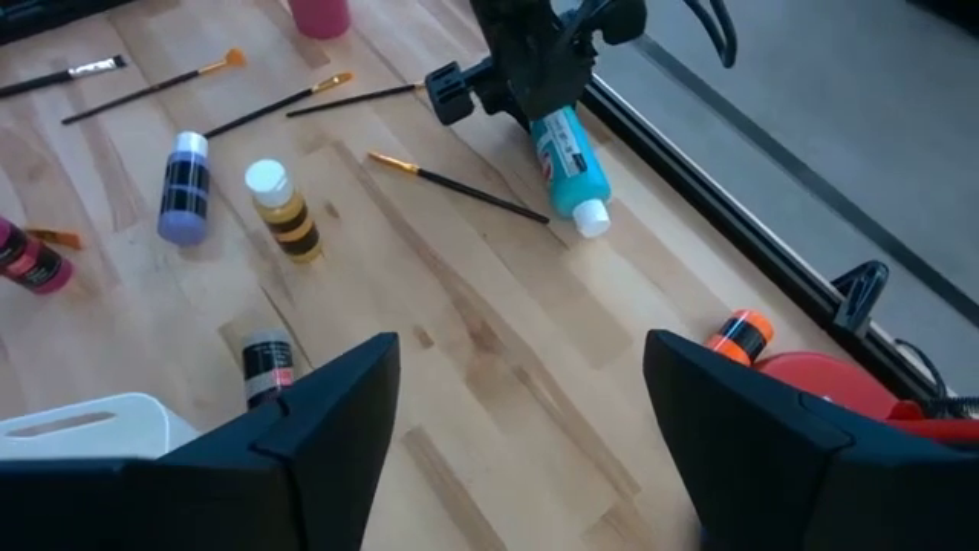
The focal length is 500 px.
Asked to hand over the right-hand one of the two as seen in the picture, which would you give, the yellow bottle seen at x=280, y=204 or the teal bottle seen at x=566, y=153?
the teal bottle

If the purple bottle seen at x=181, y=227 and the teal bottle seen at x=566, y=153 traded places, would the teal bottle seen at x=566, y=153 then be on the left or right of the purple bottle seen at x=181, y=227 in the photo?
left

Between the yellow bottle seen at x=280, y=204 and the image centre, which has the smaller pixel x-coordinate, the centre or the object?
the object

